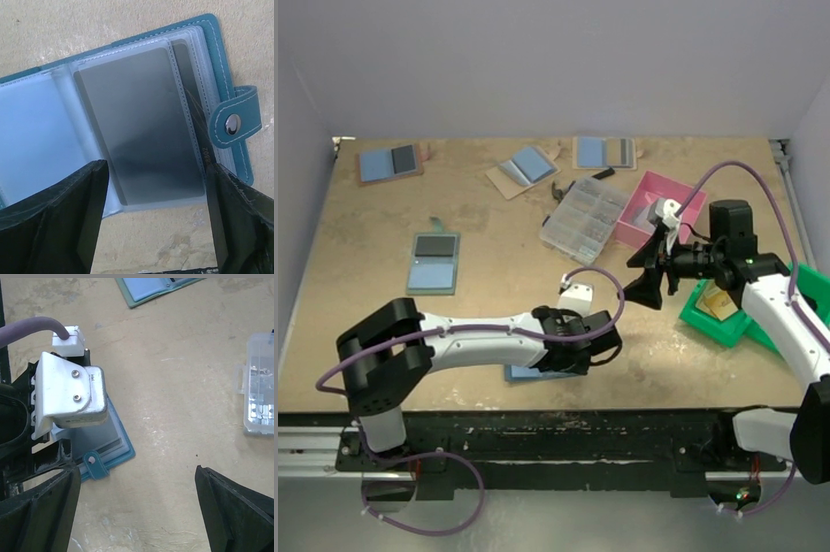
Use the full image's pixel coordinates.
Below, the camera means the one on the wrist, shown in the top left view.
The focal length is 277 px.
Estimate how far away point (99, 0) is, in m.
0.15
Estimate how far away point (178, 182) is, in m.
0.17
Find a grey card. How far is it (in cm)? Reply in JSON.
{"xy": [142, 121], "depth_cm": 16.1}
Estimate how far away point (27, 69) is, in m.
0.16
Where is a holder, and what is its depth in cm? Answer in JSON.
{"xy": [23, 127], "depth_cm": 16.5}
